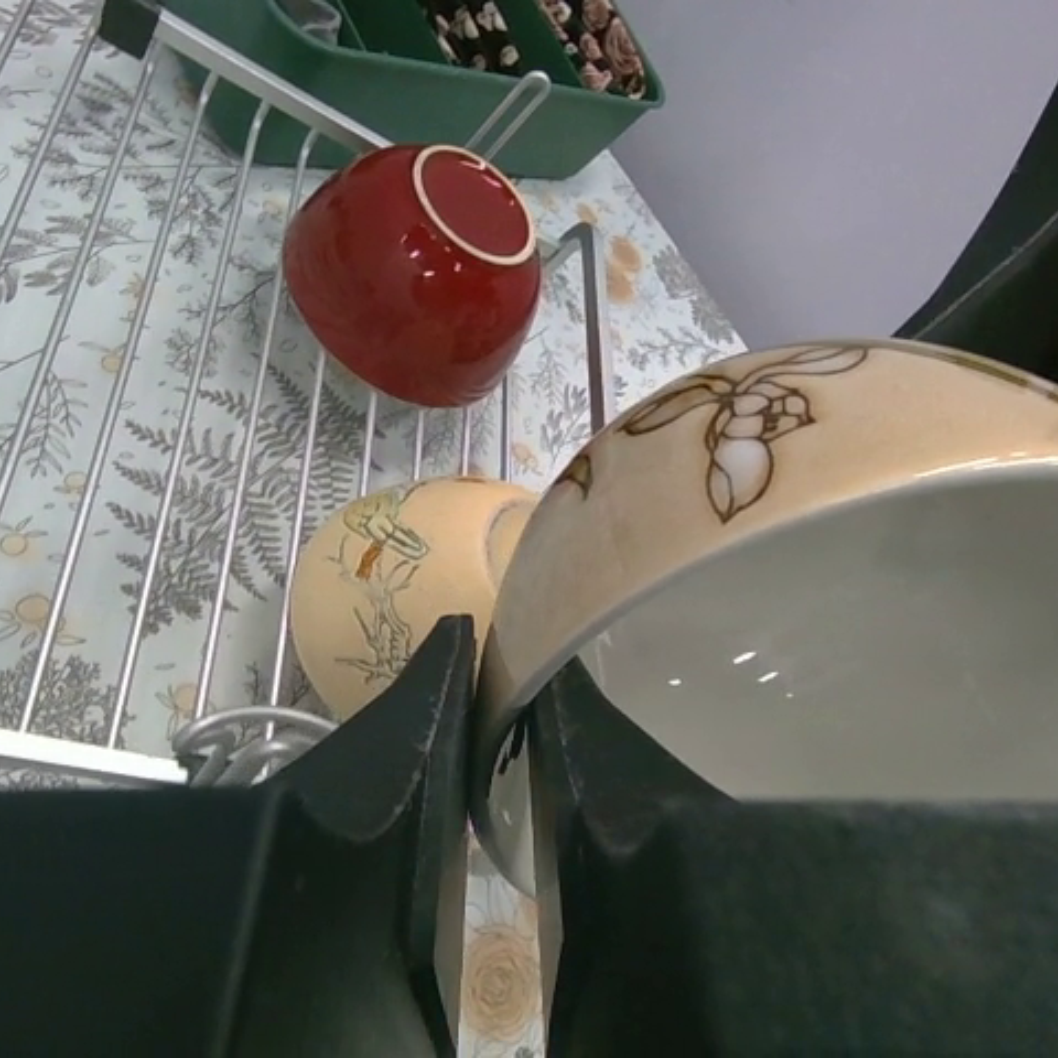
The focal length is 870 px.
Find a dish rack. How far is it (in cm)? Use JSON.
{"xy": [239, 439], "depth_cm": 36.7}
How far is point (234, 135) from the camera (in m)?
0.42
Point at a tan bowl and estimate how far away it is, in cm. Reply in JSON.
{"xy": [408, 556], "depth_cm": 27.7}
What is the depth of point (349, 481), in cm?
39.4
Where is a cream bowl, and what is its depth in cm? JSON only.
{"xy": [889, 567], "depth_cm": 16.9}
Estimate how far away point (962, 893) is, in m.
0.03
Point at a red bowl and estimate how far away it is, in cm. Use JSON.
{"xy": [408, 254], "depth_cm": 33.1}
